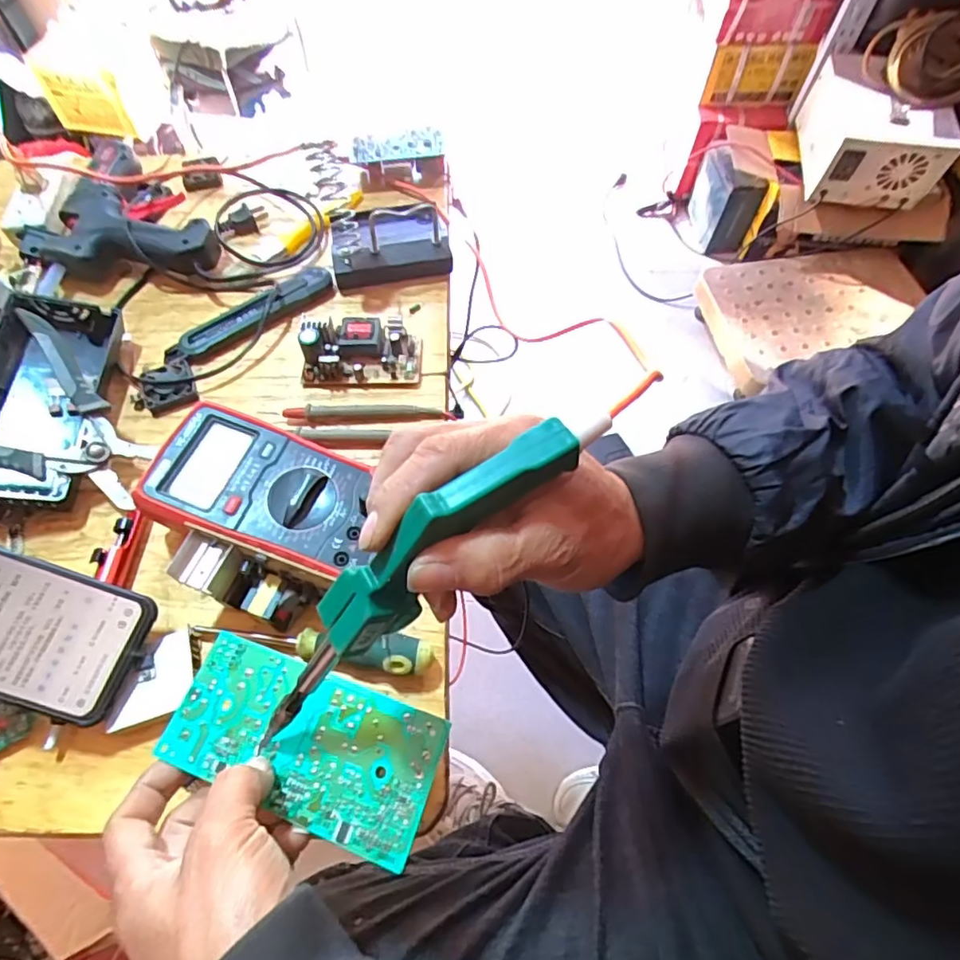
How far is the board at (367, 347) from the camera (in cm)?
47.7
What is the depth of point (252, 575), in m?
0.343
